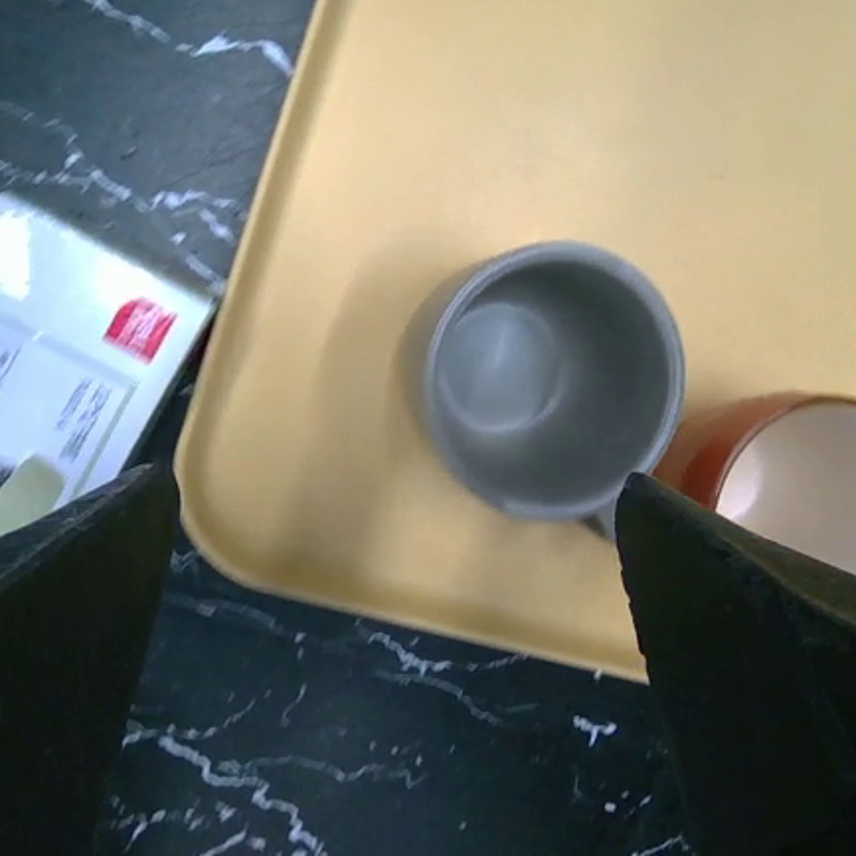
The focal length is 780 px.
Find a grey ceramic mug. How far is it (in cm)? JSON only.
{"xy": [544, 350], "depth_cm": 23.0}
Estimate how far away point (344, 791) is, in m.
0.248
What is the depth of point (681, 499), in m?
0.122
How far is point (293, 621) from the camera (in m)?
0.237
